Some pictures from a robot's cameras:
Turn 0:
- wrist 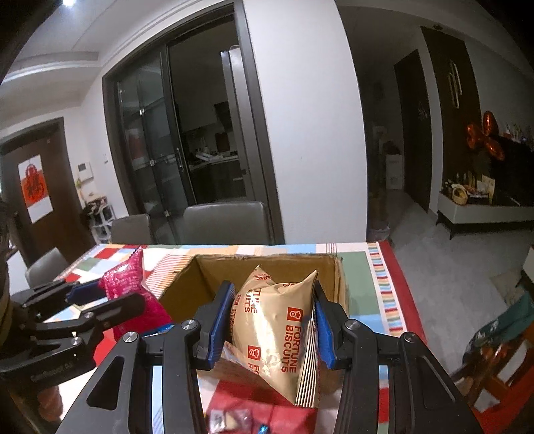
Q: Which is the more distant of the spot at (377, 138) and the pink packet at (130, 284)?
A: spot at (377, 138)
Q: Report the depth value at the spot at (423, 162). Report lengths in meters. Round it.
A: 2.0
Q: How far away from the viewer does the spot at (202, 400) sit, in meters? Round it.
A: 0.2
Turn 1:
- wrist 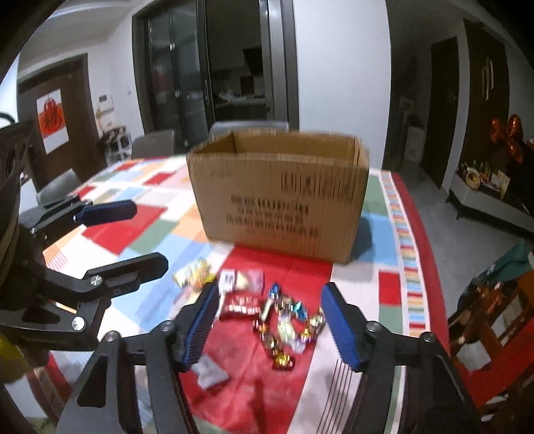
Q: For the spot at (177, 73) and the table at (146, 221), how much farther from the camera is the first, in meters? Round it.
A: 0.9
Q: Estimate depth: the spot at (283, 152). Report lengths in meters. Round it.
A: 0.3
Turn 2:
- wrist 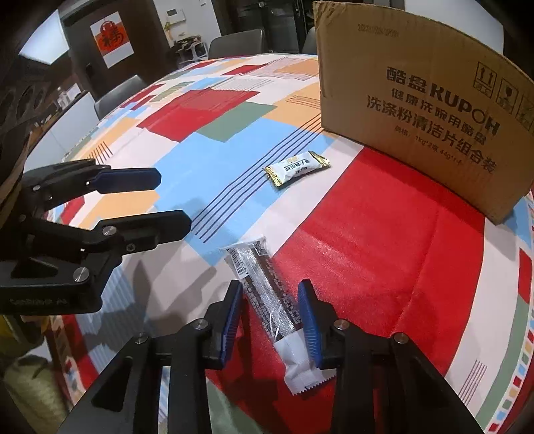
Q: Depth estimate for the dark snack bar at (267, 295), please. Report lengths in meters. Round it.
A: 0.1
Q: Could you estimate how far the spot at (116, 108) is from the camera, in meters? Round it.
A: 0.7
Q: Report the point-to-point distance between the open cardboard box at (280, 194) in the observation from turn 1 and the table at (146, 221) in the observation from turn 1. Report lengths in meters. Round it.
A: 0.3
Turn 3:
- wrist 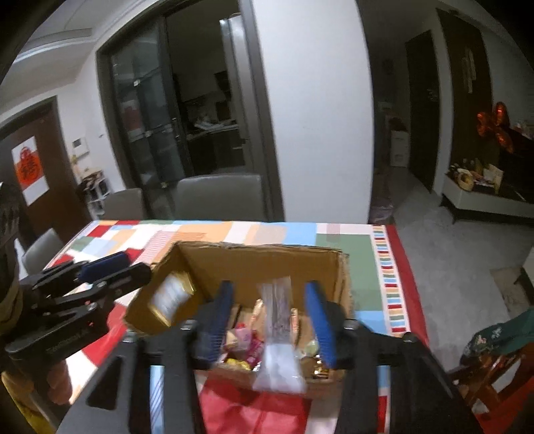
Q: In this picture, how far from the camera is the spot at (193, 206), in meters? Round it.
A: 0.7
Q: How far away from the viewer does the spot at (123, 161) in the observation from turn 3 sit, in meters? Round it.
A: 1.6
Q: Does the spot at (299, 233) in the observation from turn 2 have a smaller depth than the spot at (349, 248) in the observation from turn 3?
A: yes
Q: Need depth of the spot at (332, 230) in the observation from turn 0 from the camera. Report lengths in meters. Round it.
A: 1.4
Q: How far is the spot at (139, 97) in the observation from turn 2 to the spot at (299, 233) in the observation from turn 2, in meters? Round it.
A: 0.9
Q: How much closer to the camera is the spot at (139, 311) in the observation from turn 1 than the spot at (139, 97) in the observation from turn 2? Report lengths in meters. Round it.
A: 0.4
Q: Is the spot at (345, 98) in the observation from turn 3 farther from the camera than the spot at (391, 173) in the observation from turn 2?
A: yes
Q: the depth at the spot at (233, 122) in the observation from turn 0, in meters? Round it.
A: 1.4
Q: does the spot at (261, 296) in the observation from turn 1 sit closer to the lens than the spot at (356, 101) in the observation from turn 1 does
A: yes
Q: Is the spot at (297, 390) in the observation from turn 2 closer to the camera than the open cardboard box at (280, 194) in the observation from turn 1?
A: yes
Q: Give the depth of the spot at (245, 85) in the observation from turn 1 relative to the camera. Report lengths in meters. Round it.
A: 3.2
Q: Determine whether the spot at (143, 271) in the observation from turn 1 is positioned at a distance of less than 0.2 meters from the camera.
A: yes
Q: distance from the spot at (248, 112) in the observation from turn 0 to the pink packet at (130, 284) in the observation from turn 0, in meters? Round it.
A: 1.4
